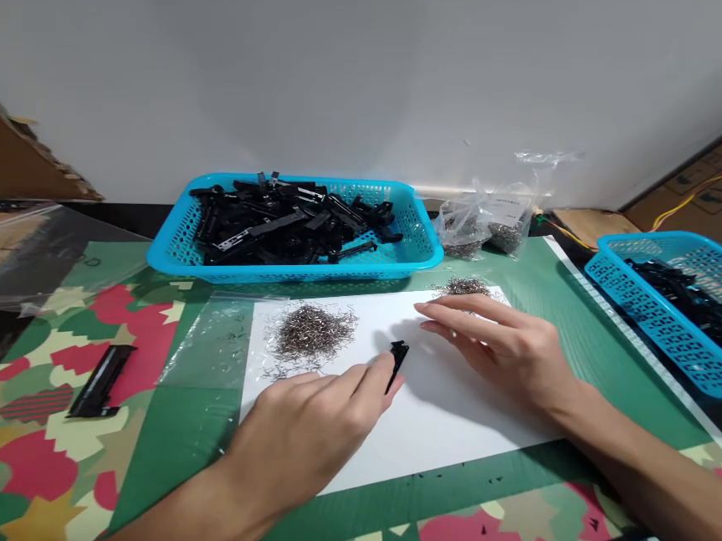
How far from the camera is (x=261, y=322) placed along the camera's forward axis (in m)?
0.281

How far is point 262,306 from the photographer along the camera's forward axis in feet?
0.966

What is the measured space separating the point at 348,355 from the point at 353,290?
0.324 ft

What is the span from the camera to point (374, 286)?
324 millimetres

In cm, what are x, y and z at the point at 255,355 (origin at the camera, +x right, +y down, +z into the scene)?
(-9.5, 10.5, 25.7)

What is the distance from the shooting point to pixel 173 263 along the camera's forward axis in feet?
0.890

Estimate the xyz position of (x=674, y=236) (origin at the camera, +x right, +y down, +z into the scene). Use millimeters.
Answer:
(462, -67, 343)

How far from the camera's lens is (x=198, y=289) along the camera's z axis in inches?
12.11

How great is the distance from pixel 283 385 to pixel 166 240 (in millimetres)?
211

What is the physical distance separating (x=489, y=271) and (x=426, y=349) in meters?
0.176

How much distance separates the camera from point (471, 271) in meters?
0.354

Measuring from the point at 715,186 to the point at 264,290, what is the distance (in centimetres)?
67.1

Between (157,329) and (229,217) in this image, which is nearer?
(157,329)

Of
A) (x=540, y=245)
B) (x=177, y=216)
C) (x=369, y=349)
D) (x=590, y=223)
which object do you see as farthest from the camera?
(x=590, y=223)

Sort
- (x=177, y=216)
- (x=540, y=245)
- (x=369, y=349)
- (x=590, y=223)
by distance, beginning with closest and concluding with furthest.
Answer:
(x=369, y=349), (x=177, y=216), (x=540, y=245), (x=590, y=223)

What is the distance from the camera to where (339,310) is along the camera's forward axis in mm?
296

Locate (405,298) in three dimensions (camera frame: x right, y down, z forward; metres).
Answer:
(0.054, 0.043, 0.312)

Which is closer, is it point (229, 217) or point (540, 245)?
point (229, 217)

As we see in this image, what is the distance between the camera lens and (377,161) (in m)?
0.389

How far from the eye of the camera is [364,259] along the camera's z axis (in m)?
0.351

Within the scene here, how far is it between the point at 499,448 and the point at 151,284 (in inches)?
15.53

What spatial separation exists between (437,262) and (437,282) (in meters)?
0.057

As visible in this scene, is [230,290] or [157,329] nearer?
[157,329]
